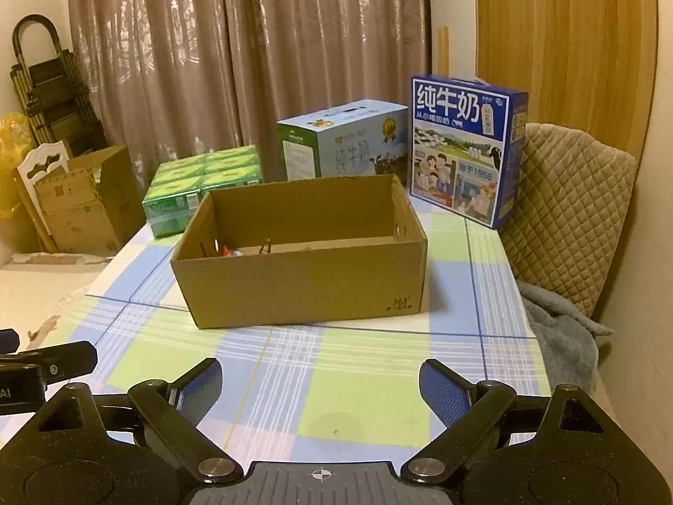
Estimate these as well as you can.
What's farther from the viewpoint: the brown cardboard box seen at (x=379, y=246) or the blue printed milk carton seen at (x=466, y=126)?
[A] the blue printed milk carton
[B] the brown cardboard box
Answer:
A
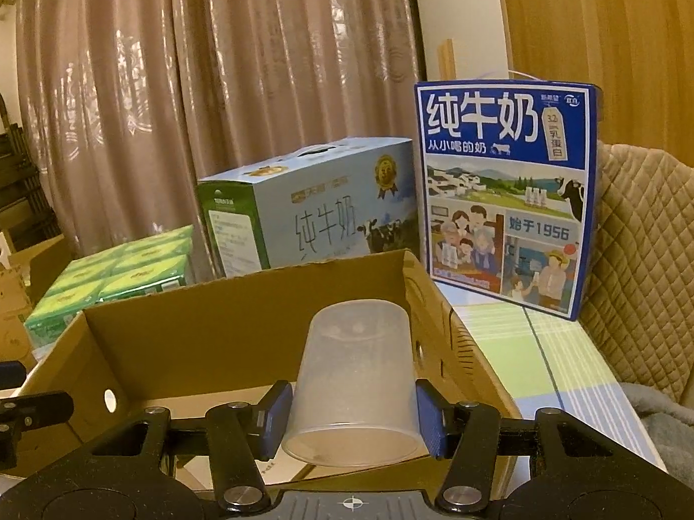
What's farther from the viewpoint: the brown cardboard box seen at (x=182, y=348) or the blue milk carton seen at (x=337, y=199)?
[A] the blue milk carton
[B] the brown cardboard box
Answer:
A
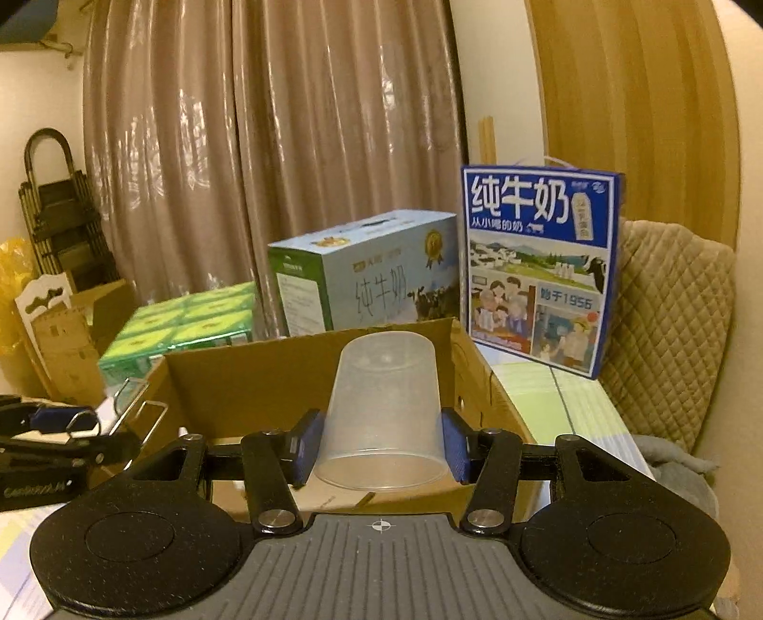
What's farther from the viewpoint: the brown cardboard box seen at (x=77, y=332) or the translucent plastic cup?
[A] the brown cardboard box
[B] the translucent plastic cup
Answer:
A
